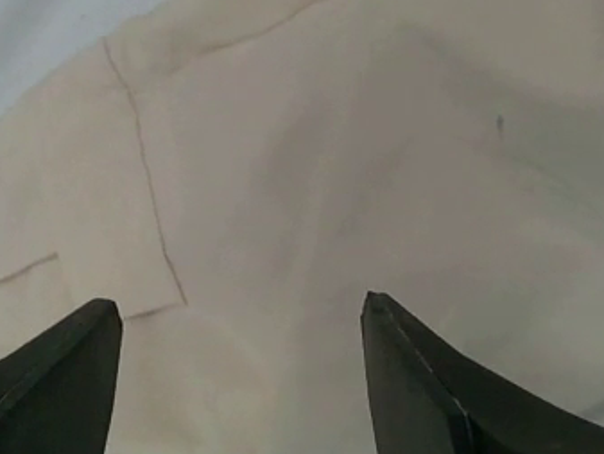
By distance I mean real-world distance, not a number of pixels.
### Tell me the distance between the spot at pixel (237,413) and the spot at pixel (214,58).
Roughly 6.5 in

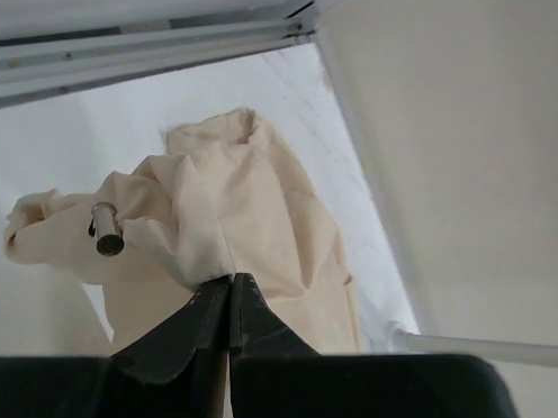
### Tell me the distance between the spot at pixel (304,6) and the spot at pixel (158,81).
Roughly 12.3 in

